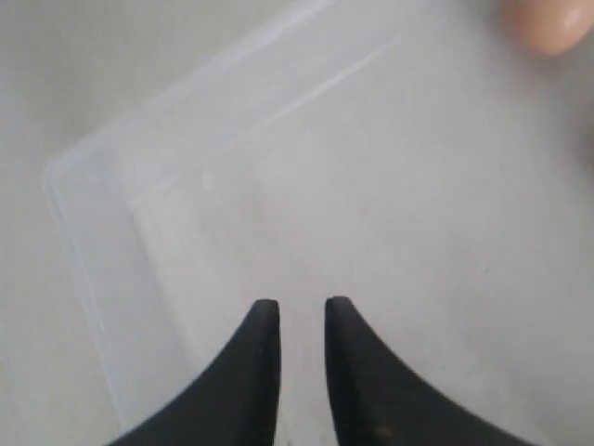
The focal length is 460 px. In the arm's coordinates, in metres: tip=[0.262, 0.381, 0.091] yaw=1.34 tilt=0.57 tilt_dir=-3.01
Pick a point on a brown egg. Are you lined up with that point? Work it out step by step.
Brown egg: at (549, 27)
Going straight down, the gripper lands at: (343, 311)
Offset right in the picture ≈ 0.096 m
Offset up in the picture ≈ 0.130 m
Picture right, in the arm's axes = (cos(yaw), sin(yaw)) = (cos(1.34), sin(1.34)) = (0.229, 0.973)
Picture up, in the arm's axes = (-sin(yaw), cos(yaw)) = (-0.973, 0.229)
Move = offset right * picture right + offset up * picture up = 0.096 * (0.229, 0.973) + 0.130 * (-0.973, 0.229) = (-0.105, 0.123) m
Goal = tip + move = (0.262, 0.381) + (-0.105, 0.123) = (0.157, 0.504) m
Length of the move = sqrt((-0.105)^2 + 0.123^2) = 0.162 m
Lined up (within 0.02 m)? 0.162 >= 0.02, so no
